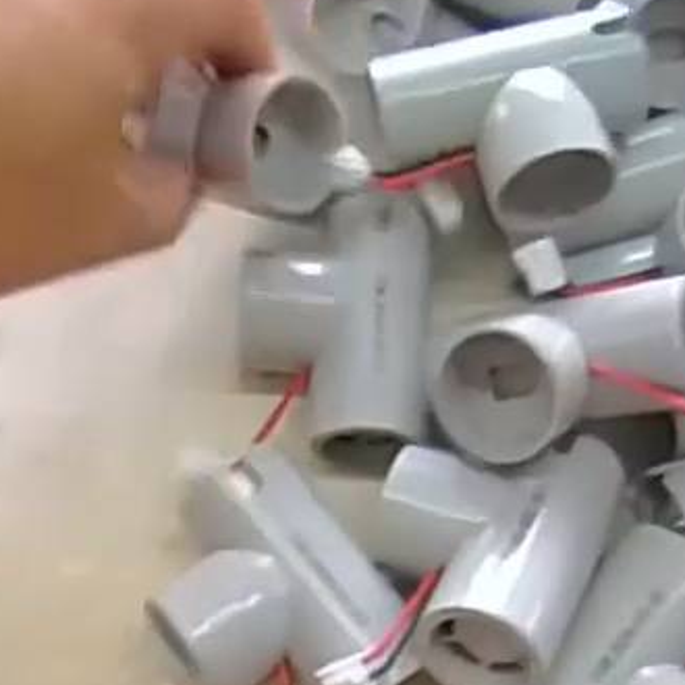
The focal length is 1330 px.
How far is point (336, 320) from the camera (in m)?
0.365
